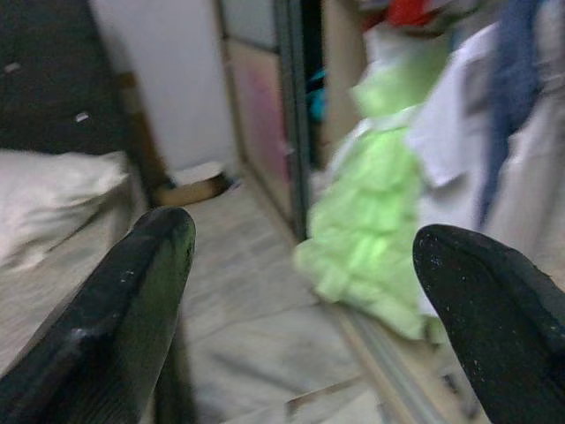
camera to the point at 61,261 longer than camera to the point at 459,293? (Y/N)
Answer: Y
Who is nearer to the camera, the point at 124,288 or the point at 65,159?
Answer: The point at 124,288
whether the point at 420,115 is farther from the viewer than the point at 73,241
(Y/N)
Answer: N
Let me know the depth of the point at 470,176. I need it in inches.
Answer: Around 22.5 inches
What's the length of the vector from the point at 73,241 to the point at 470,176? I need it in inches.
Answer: Around 32.3 inches
